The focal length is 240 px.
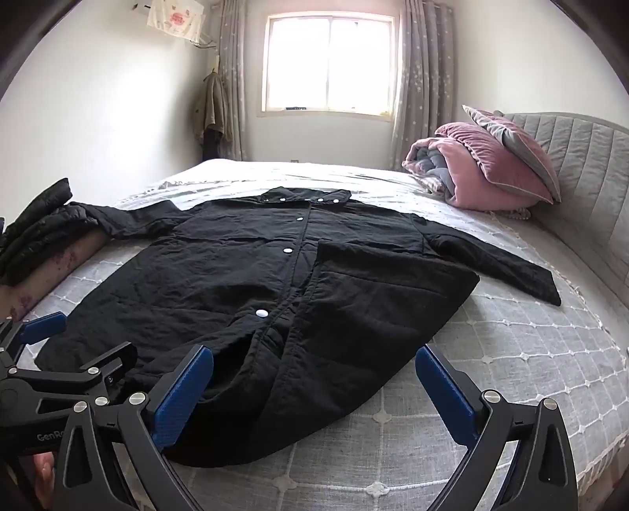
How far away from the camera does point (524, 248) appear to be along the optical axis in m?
0.550

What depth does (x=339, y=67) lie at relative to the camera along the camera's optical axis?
1867mm

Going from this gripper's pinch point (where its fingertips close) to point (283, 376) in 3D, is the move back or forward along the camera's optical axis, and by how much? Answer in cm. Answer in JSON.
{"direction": "forward", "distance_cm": 3.5}

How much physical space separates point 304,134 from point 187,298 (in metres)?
2.455

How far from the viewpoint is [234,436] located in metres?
0.147

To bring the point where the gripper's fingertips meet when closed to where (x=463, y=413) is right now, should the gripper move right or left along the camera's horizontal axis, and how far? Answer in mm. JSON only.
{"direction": "right", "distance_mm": 49}

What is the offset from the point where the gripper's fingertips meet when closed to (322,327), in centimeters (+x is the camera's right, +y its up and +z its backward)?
(0.4, -0.6, -7.0)

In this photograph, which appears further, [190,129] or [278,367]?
[190,129]

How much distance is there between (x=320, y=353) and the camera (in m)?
0.188

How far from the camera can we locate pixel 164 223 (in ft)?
1.549

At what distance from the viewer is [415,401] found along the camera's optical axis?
0.195 metres

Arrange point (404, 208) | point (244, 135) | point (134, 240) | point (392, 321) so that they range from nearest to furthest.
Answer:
point (392, 321) → point (134, 240) → point (404, 208) → point (244, 135)

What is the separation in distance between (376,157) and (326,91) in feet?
2.967

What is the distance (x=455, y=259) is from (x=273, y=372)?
421mm

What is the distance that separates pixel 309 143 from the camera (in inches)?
89.72

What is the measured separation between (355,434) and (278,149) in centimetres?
265.1

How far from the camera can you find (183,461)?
13.1 cm

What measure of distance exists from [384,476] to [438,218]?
0.709 m

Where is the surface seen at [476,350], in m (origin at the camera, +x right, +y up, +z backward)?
(0.204, -0.095, -0.250)

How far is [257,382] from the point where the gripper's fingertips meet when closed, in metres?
0.059

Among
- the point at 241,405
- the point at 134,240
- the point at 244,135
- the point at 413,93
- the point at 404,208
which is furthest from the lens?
the point at 244,135

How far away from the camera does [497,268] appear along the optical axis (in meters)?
0.393

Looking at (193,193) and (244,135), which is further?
(244,135)

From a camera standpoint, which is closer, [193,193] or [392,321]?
[392,321]

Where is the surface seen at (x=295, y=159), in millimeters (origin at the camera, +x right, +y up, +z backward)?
(-215, 1231, -2378)

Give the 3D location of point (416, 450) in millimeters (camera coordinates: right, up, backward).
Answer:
(85, -147, -154)

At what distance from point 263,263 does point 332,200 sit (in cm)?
35.3
